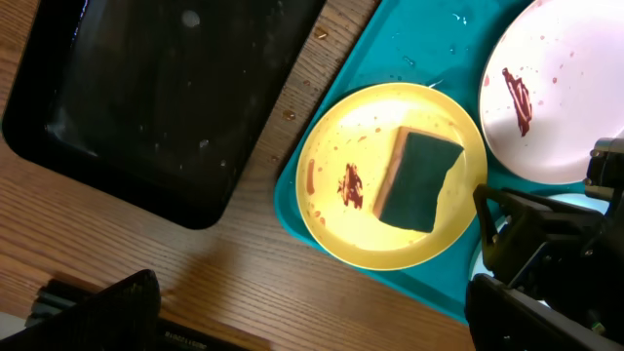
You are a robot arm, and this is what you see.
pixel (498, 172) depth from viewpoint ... 13.0 inches.
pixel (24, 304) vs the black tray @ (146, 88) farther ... Pixel (24, 304).
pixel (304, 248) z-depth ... 13.4 inches.
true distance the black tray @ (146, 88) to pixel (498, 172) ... 14.0 inches.
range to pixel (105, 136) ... 11.5 inches.
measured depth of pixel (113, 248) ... 12.7 inches.
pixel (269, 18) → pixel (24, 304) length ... 15.2 inches.
